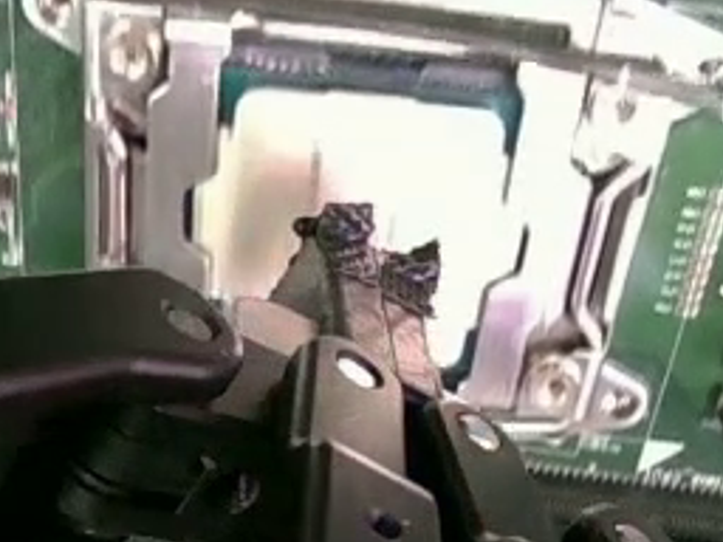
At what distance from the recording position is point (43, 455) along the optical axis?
0.106m

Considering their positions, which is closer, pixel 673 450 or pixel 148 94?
pixel 148 94

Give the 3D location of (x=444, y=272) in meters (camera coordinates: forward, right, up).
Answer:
(0.172, 0.012, 0.000)

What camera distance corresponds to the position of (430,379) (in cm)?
13.8

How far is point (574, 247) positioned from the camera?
0.172 metres

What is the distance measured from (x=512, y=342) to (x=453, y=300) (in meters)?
0.012

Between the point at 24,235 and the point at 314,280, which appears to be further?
the point at 24,235

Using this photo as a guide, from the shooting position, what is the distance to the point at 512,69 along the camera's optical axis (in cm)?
16.1

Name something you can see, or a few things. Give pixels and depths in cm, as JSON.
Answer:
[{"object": "cpu cover", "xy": [139, 122], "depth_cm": 16.8}]

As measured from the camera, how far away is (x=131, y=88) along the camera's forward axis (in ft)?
0.539

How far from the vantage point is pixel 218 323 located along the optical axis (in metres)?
0.119

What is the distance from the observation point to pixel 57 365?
95mm

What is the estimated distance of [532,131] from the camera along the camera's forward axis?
0.534 feet

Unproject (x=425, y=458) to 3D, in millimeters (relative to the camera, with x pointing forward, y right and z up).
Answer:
(121, 7, -20)

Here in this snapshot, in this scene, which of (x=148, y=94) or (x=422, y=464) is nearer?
(x=422, y=464)

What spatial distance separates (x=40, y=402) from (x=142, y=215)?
3.16 inches

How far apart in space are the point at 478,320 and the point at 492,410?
1.8 cm
